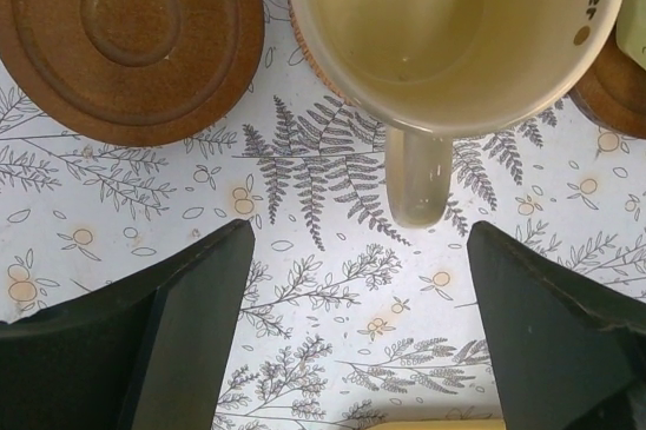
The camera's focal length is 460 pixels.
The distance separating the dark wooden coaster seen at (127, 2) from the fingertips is 5.4 in.
